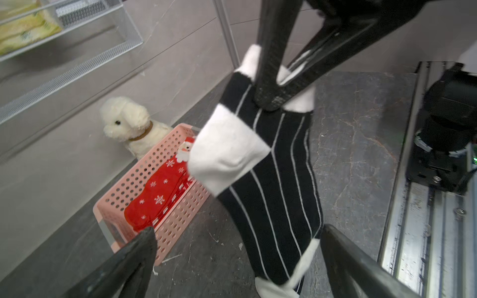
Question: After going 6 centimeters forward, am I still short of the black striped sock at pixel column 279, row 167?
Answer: No.

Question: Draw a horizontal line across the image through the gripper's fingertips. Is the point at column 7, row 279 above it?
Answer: No.

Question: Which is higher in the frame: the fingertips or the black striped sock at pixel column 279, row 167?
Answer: The black striped sock at pixel column 279, row 167.

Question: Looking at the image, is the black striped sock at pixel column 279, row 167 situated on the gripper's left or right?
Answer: Right.

